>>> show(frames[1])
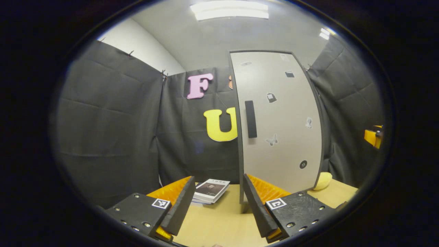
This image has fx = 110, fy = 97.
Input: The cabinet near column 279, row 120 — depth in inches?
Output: 14.9
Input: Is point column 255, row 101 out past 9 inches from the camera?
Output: Yes.
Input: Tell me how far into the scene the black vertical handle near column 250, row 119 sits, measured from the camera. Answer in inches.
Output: 14.6
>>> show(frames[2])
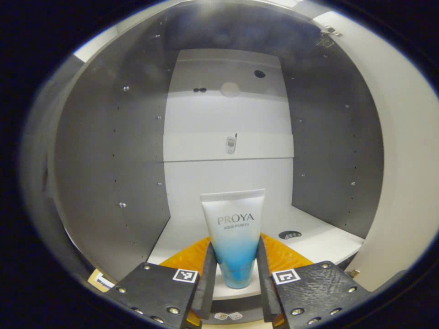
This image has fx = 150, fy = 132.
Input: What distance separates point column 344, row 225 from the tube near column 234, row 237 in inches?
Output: 10.5
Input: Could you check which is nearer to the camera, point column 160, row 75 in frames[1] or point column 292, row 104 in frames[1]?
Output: point column 292, row 104 in frames[1]
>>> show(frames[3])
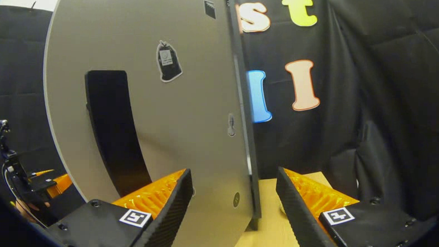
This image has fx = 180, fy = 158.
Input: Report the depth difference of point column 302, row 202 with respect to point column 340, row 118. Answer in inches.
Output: -28.7
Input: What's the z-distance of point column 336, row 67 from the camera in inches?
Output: 30.4
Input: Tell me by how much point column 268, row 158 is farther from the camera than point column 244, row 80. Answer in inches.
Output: 24.3
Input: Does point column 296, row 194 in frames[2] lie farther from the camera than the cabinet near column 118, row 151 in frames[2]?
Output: Yes.
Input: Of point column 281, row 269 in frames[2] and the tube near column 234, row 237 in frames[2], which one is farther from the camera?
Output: tube near column 234, row 237 in frames[2]
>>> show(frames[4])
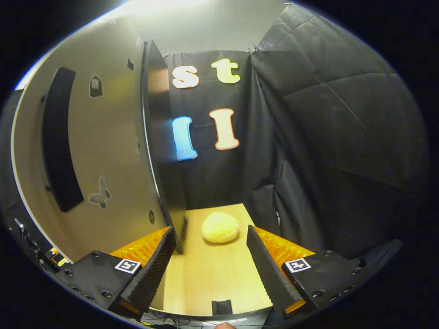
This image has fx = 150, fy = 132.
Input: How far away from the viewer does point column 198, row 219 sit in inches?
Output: 28.5
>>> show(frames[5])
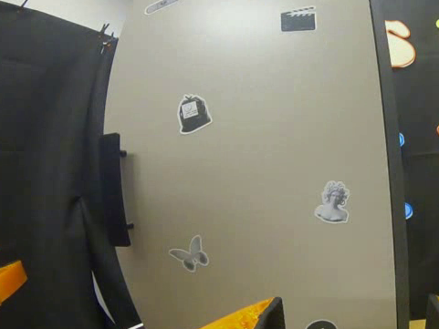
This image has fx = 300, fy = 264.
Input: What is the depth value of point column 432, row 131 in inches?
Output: 27.6
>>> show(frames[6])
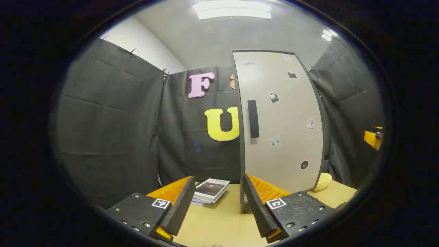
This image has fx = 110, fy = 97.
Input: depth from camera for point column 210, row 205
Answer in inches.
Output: 20.2
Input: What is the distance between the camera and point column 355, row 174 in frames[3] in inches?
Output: 30.3
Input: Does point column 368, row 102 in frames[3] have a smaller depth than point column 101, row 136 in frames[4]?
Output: No.
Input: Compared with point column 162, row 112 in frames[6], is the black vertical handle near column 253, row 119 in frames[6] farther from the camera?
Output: No.
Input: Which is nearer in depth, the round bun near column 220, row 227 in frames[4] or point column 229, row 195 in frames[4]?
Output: round bun near column 220, row 227 in frames[4]
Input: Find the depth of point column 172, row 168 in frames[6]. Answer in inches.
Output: 38.9
